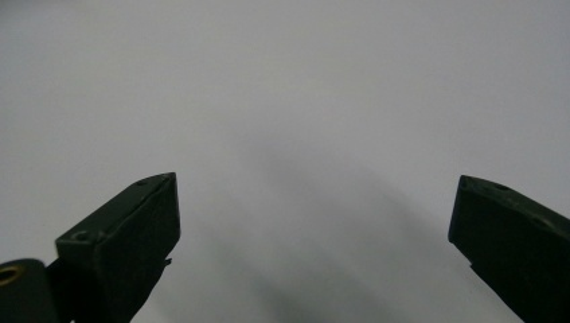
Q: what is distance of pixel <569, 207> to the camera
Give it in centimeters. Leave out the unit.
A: 15.4
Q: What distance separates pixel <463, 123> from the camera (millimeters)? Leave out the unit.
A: 189
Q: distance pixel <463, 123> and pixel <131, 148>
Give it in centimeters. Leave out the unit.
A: 21.0
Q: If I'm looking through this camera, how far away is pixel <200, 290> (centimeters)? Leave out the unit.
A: 13.1
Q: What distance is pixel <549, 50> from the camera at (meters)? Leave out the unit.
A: 0.233
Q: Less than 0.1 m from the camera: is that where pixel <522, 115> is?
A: No
